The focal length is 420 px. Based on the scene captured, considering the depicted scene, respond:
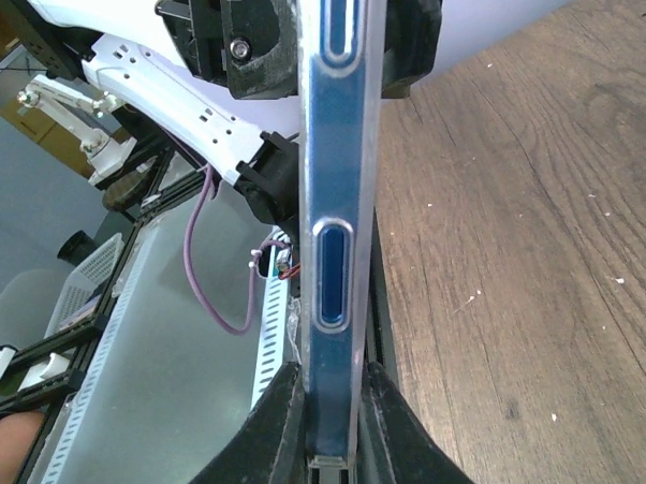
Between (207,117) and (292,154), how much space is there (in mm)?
99

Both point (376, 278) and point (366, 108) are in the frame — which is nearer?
point (366, 108)

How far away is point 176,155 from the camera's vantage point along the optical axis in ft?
3.809

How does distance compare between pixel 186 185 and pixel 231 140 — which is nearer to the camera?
pixel 231 140

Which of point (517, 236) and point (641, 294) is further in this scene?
point (517, 236)

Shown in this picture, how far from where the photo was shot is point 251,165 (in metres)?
0.462

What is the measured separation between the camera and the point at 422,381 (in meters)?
0.367

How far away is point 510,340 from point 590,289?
75 millimetres

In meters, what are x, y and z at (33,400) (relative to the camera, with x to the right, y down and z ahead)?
(-0.496, 0.272, 0.715)

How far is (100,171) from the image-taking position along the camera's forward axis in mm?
1353

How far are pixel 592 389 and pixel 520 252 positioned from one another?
13.4cm

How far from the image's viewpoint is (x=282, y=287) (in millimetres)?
551

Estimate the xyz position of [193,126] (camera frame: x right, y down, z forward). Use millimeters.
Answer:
(-139, -125, 449)

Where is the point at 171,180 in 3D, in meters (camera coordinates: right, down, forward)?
(-0.385, -0.155, 1.058)

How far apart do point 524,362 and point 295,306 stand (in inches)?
10.38

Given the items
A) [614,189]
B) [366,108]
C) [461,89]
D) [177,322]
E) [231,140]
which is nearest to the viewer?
[366,108]

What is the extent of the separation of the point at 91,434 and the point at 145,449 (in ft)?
0.453

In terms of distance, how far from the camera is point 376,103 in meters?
0.063

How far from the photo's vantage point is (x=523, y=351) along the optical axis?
1.097 feet

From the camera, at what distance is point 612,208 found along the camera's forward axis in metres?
0.364

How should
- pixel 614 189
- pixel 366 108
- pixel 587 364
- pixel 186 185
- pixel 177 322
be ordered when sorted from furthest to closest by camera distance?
pixel 186 185 > pixel 177 322 > pixel 614 189 > pixel 587 364 > pixel 366 108

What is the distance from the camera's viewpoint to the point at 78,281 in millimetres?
1368

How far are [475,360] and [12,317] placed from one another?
53.24 inches
